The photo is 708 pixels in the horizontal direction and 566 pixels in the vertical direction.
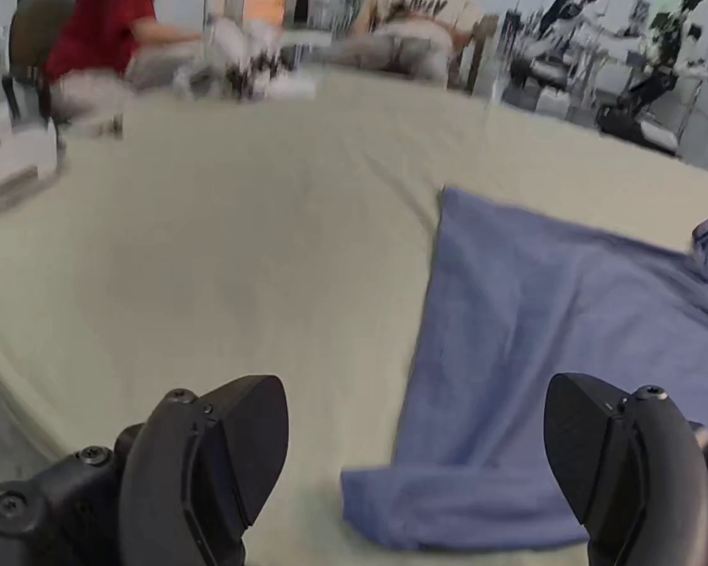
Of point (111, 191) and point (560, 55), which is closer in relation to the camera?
point (111, 191)

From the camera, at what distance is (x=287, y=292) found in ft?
1.14

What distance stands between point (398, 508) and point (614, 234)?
1.644 ft

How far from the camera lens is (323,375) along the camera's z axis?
28.8cm

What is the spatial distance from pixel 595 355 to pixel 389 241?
260 millimetres

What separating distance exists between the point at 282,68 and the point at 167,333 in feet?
2.88

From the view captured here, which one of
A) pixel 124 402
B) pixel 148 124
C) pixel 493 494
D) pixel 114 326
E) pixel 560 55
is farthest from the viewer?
pixel 560 55

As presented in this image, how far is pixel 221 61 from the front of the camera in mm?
718

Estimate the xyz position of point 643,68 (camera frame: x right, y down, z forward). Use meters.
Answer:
(2.198, -1.589, 1.743)

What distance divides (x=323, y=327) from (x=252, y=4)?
25.912 feet

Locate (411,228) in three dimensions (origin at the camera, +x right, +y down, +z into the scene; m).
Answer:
(0.071, -0.067, 0.431)

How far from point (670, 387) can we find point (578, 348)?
0.390ft

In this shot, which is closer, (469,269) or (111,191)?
(469,269)

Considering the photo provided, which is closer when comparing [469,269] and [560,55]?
[469,269]

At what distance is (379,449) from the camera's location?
245 mm

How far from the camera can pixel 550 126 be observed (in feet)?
2.77

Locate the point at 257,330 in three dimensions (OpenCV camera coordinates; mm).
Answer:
(-86, 44, 314)

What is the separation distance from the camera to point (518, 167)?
0.60 meters

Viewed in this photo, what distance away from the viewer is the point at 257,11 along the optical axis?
5.63 m

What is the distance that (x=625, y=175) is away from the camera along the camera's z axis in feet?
2.12

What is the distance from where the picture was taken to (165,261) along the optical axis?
0.36 metres

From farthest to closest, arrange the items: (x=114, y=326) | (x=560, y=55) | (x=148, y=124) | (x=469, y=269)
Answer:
(x=560, y=55) > (x=148, y=124) > (x=469, y=269) > (x=114, y=326)

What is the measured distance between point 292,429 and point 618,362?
31.2 centimetres
